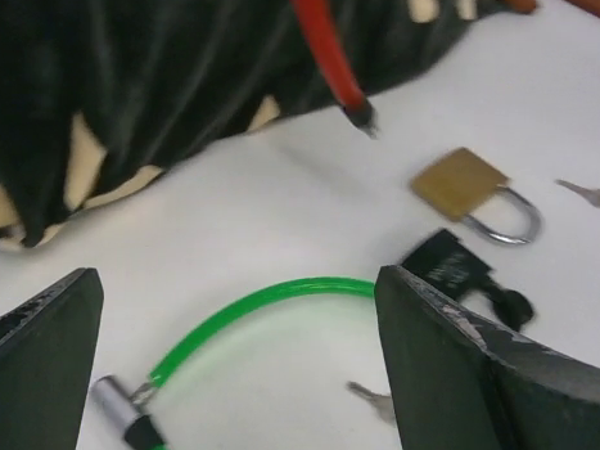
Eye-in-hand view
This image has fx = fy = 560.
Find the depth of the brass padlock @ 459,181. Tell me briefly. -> In camera coordinates, the brass padlock @ 459,181 has a depth of 45.9 centimeters.
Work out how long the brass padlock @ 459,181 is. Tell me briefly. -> The maximum extent of the brass padlock @ 459,181 is roughly 9.9 centimeters.
